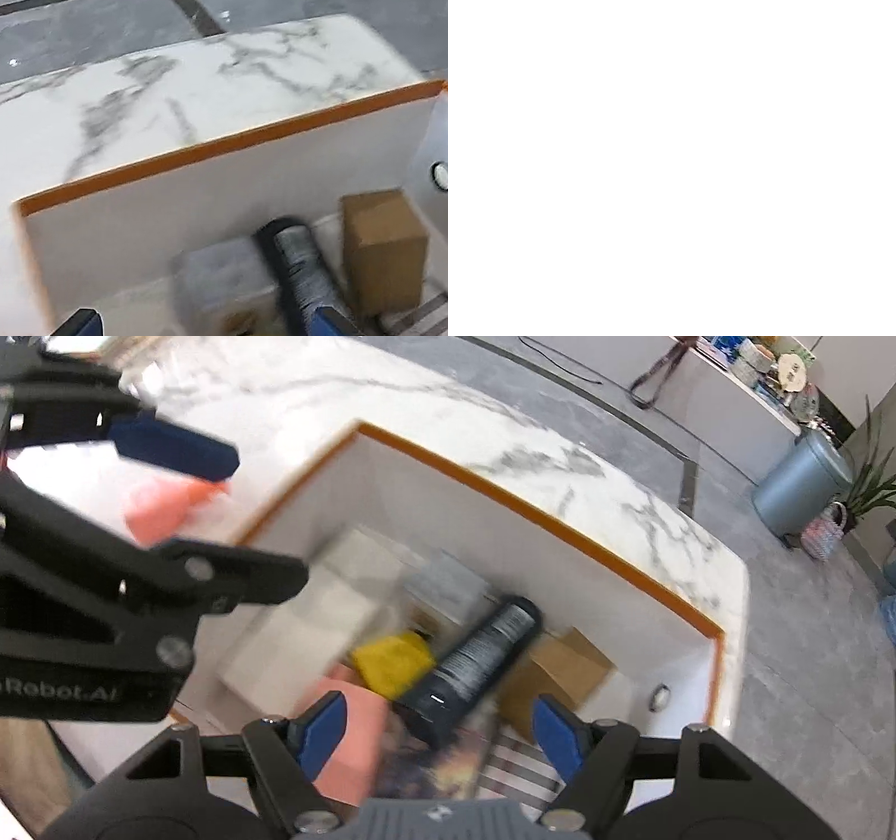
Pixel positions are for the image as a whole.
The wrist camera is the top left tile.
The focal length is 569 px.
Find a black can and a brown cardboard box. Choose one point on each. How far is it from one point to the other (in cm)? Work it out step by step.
Black can: pixel (305, 271), depth ≈ 33.5 cm
Brown cardboard box: pixel (384, 255), depth ≈ 31.9 cm
Offset in the image plane ≈ 4.6 cm
Depth offset = 33.5 - 31.9 = 1.6 cm
Distance = sqrt(offset in the image plane^2 + depth offset^2) = sqrt(4.6^2 + 1.6^2) = 4.9 cm
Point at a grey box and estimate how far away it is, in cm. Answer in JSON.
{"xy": [220, 285], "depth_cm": 32.0}
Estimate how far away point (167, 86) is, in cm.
51.5
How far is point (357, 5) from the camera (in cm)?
144.4
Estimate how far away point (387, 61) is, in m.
0.56
